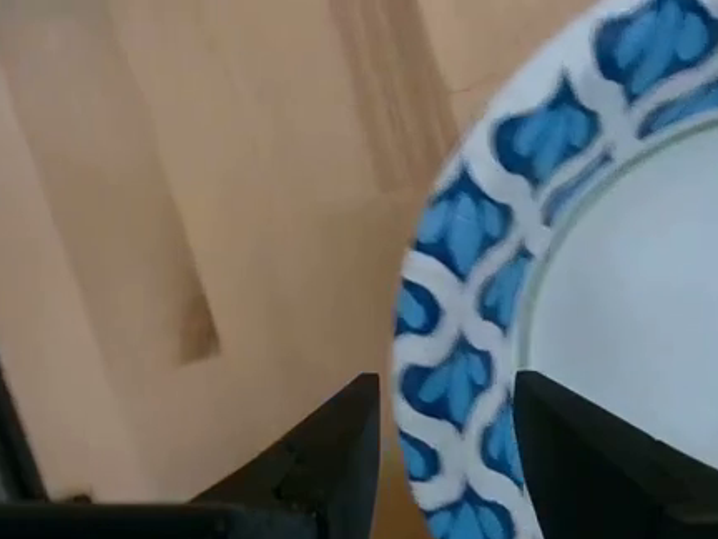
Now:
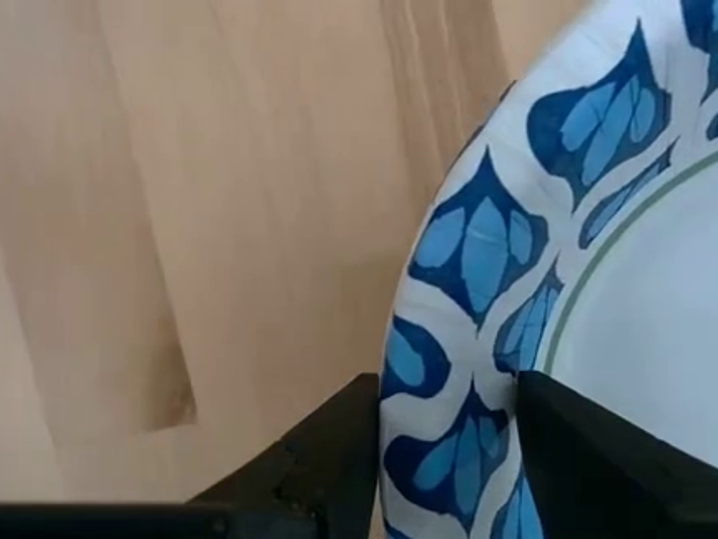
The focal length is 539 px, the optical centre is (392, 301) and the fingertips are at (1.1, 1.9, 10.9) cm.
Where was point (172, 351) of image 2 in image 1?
[198, 300]
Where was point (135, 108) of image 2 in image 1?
[155, 112]
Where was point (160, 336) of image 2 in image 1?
[187, 289]
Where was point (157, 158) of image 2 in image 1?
[175, 150]
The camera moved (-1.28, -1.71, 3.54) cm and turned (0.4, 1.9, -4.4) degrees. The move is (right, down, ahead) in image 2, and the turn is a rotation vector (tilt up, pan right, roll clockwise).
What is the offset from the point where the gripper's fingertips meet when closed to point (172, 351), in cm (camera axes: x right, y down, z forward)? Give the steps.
Same point in image 1: (198, 300)
Lens distortion: small
Without the rotation = (198, 300) rotated by (-0.4, -1.9, 4.4) degrees = (178, 288)
Disparity in y = 288 - 351 = -63 px
Pixels from centre = 288 - 301 = -13 px
Depth = (focal length · move down - pixels from centre · move ahead) / disparity = (539 · (-1.71) - (-13) · 3.54) / (-63) = (-921.69 - (-46.02)) / (-63) = -875.67 / (-63) = 13.9 cm
Right of the camera = (x - centre x) · depth / focal length = (172 - 392) · 13.9 / 539 = -5.7 cm
Down from the camera = (y - centre y) · depth / focal length = (351 - 301) · 13.9 / 539 = 1.3 cm
Offset = (right, down, depth) - fingertips = (-5.7, 1.3, 13.9) - (1.1, 1.9, 10.9) = (-6.8, -0.6, 3.0) cm
Between the fingers? no
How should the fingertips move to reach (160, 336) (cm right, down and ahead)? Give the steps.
Same point in image 1: (187, 289)
Lens distortion: small
Without the rotation = (187, 289) rotated by (-0.4, -1.9, 4.4) degrees = (168, 276)
Disparity in y = 276 - 336 = -60 px
Pixels from centre = 276 - 301 = -25 px
Depth = (focal length · move down - pixels from centre · move ahead) / disparity = (539 · (-1.71) - (-25) · 3.54) / (-60) = (-921.69 - (-88.5)) / (-60) = -833.19 / (-60) = 13.9 cm
Right of the camera = (x - centre x) · depth / focal length = (160 - 392) · 13.9 / 539 = -6.0 cm
Down from the camera = (y - centre y) · depth / focal length = (336 - 301) · 13.9 / 539 = 0.9 cm
Offset = (right, down, depth) - fingertips = (-6.0, 0.9, 13.9) - (1.1, 1.9, 10.9) = (-7.1, -1.0, 3.0) cm
Between the fingers? no
